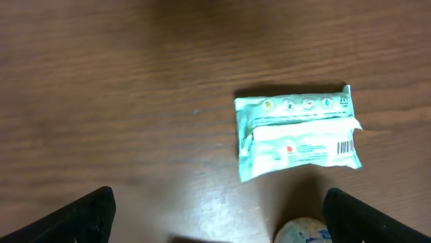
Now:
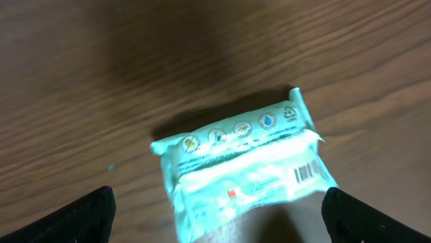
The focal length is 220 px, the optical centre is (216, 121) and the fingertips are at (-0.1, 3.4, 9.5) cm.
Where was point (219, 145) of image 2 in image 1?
[288, 111]
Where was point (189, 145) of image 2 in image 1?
[267, 106]
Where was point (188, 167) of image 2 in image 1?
[263, 122]
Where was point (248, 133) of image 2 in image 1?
[311, 108]
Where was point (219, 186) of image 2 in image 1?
[282, 142]
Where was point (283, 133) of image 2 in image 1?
[335, 115]
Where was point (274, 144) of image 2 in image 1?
[328, 120]
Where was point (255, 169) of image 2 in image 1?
[310, 136]
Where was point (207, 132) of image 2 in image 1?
[282, 100]
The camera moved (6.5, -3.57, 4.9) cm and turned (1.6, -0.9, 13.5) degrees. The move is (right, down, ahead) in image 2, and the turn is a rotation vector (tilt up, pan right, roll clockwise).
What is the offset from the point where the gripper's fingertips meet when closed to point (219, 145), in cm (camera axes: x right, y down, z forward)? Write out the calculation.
Match in image 1: (288, 111)
Lens distortion: small
With the camera's turn undone = (288, 111) rotated by (-1.6, 0.9, -13.5) degrees = (288, 100)
Parallax in x = 288 - 219 = 69 px
Pixels from centre = 288 - 216 = 72 px
Depth = (focal length * move right - pixels from centre * move ahead) / parallax = (220 * 6.5 - 72 * 4.9) / 69 = (1430 - 352.8) / 69 = 1077.2 / 69 = 15.6 cm
Right of the camera = (x - centre x) * depth / focal length = (219 - 216) * 15.6 / 220 = 0.2 cm
Down from the camera = (y - centre y) * depth / focal length = (145 - 121) * 15.6 / 220 = 1.7 cm
From the fingertips = (right, down, depth) - fingertips = (0.2, 1.7, 15.6) - (-0.1, 3.4, 9.5) = (0.3, -1.7, 6.1) cm
Between the fingers? no
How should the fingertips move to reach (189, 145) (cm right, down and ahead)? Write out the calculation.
Match in image 1: (267, 106)
Lens distortion: small
With the camera's turn undone = (267, 106) rotated by (-1.6, 0.9, -13.5) degrees = (266, 100)
Parallax in x = 266 - 189 = 77 px
Pixels from centre = 266 - 216 = 50 px
Depth = (focal length * move right - pixels from centre * move ahead) / parallax = (220 * 6.5 - 50 * 4.9) / 77 = (1430 - 245) / 77 = 1185 / 77 = 15.4 cm
Right of the camera = (x - centre x) * depth / focal length = (189 - 216) * 15.4 / 220 = -1.9 cm
Down from the camera = (y - centre y) * depth / focal length = (145 - 121) * 15.4 / 220 = 1.7 cm
From the fingertips = (right, down, depth) - fingertips = (-1.9, 1.7, 15.4) - (-0.1, 3.4, 9.5) = (-1.8, -1.7, 5.9) cm
Between the fingers? no
